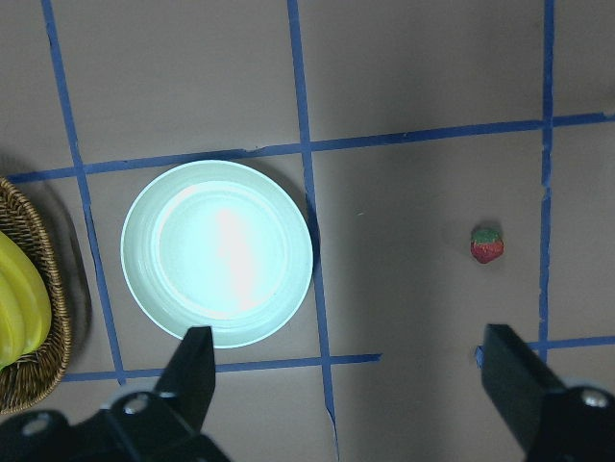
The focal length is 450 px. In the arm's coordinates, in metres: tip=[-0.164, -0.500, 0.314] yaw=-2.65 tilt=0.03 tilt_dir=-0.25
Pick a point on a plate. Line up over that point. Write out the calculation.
Plate: pixel (216, 244)
Going straight down, the gripper lands at: (339, 211)
Error right in the picture ≈ -0.128 m
Error up in the picture ≈ -0.032 m
Picture right, in the arm's axes = (cos(yaw), sin(yaw)) = (cos(-2.65), sin(-2.65)) = (-0.882, -0.472)
Picture up, in the arm's axes = (-sin(yaw), cos(yaw)) = (0.472, -0.882)
Move = error right · picture right + error up · picture up = -0.128 · (-0.882, -0.472) + (-0.032) · (0.472, -0.882) = (0.098, 0.089) m
Target = tip + move = (-0.164, -0.500) + (0.098, 0.089) = (-0.066, -0.411) m
Length of the move = √(0.098² + 0.089²) = 0.132 m
Lined up to begin with (within 0.02 m)? 0.132 ≥ 0.02, so no
